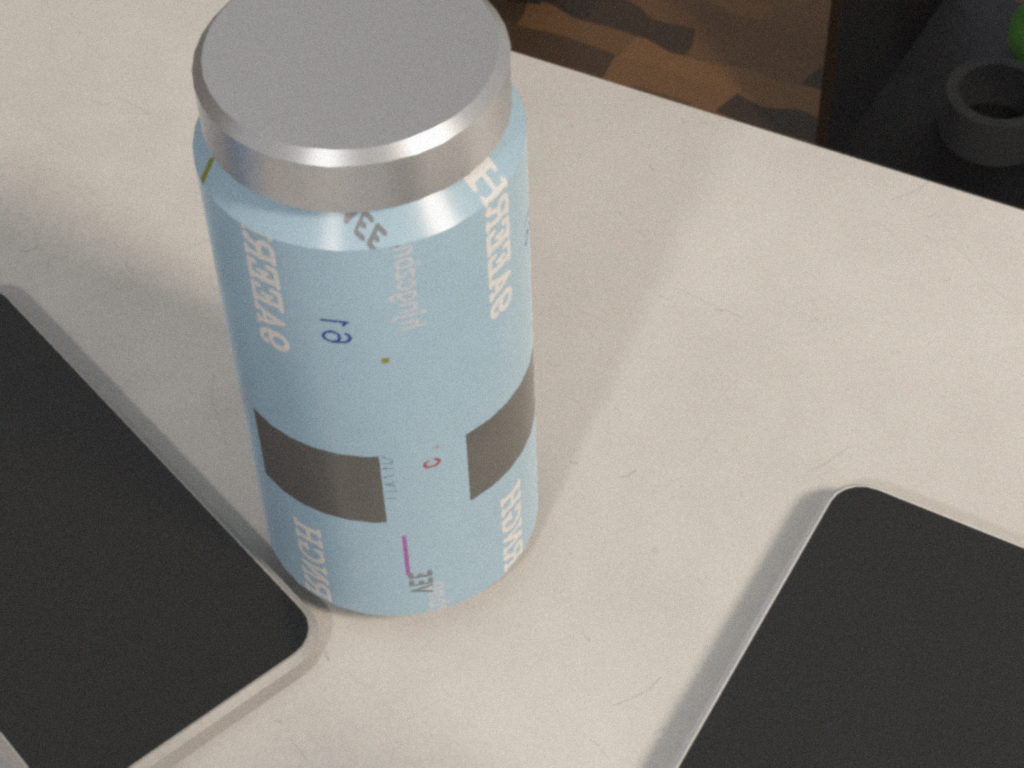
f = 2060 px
1. Where along the depth axis is the jar at 375,288, counting from the camera, in inches? No need to be exact.
About 15 inches.
2. How far away from the viewer does the point at 262,34 sit, in inches? No need to be exact.
About 15 inches.
3. How far is the point at 119,36 from where the picture was taken, in inches? No need to be exact.
About 23 inches.
4. Estimate depth: the point at 857,737. In inches, please. No need to be exact.
About 17 inches.
5. What's the spatial distance between the jar at 375,288 and the point at 135,545, in inches? No need to be exact.
About 5 inches.
6. Quick one: depth of the point at 33,328, in inches? No need to be exact.
About 20 inches.
